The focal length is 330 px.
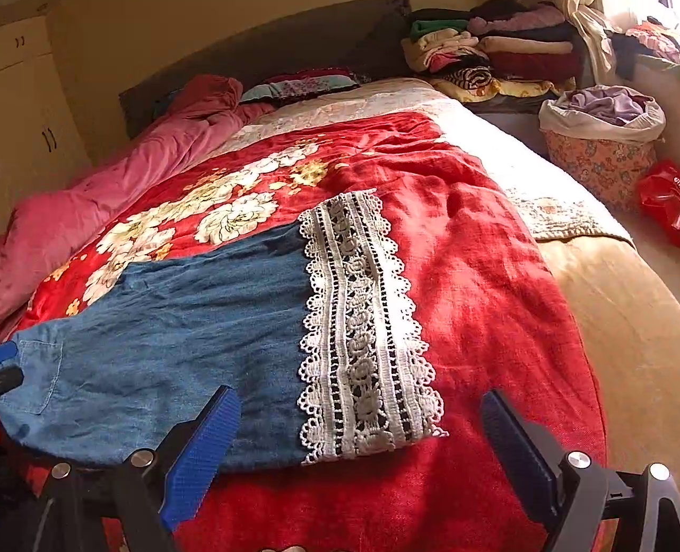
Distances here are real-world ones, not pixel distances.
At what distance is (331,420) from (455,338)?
0.085 m

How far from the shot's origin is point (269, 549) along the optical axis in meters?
0.111

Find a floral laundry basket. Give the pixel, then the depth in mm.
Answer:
(602, 157), 890 mm

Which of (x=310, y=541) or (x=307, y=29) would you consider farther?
(x=307, y=29)

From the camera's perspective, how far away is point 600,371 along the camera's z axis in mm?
133

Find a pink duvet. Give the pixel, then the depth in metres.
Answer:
(98, 205), 0.646 metres

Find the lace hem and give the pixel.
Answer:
[358,337]

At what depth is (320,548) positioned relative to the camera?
10.9 cm

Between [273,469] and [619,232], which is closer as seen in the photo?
[273,469]

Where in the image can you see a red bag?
[674,205]

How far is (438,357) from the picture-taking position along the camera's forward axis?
6.65 inches

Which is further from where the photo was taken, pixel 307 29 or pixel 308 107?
pixel 307 29

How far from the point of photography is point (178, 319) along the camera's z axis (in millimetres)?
245

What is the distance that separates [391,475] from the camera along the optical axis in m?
0.128

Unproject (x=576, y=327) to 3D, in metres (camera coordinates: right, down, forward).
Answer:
(0.135, 0.027, 0.149)

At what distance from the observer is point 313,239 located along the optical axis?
258mm

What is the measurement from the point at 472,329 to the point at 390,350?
57 millimetres

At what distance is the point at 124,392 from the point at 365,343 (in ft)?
0.620

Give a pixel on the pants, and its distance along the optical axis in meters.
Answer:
(178, 337), 0.228 meters

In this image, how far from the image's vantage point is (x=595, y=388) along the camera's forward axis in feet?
0.381

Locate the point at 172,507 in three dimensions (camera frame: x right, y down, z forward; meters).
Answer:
(-0.040, 0.051, 0.052)

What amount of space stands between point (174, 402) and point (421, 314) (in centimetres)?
16.8
